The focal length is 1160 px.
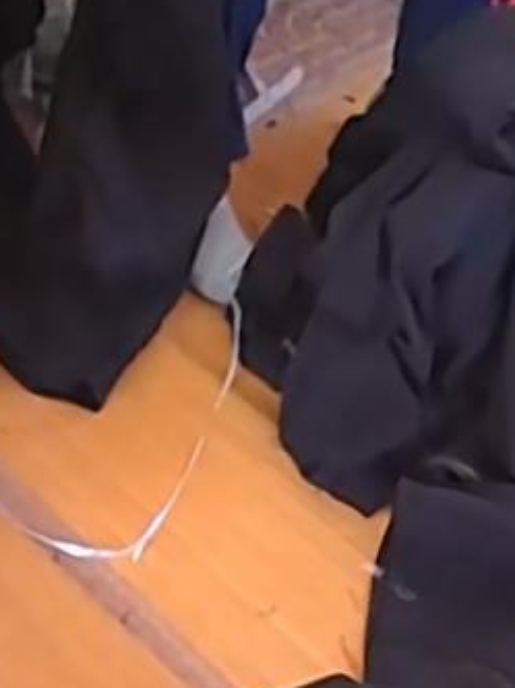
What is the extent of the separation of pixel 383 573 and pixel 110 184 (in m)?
0.497

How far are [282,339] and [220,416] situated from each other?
0.123 metres

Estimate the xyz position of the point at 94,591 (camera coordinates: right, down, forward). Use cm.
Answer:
(-15.5, 23.6, 108.3)

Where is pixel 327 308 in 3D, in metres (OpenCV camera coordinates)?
(0.072, -0.036, 1.210)

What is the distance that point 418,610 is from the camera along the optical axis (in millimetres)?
1118

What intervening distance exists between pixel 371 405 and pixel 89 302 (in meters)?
0.307

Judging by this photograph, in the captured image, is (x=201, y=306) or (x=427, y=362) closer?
(x=427, y=362)

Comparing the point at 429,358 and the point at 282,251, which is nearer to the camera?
the point at 429,358

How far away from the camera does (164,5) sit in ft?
3.930

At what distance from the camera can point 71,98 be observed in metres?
1.256

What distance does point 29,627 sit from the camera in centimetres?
105.3

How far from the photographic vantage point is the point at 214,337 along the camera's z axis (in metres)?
1.342

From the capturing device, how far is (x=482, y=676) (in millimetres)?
436

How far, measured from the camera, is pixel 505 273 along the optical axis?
47.64 inches

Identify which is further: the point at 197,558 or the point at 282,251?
the point at 282,251

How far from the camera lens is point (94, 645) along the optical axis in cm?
104.4

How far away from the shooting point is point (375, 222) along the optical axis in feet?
3.934

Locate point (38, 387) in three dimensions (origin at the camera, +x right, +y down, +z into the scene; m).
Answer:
(-0.237, 0.047, 1.245)

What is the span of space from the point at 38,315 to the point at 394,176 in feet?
1.304

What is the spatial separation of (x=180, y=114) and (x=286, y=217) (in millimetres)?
172

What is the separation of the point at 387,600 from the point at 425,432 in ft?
0.599
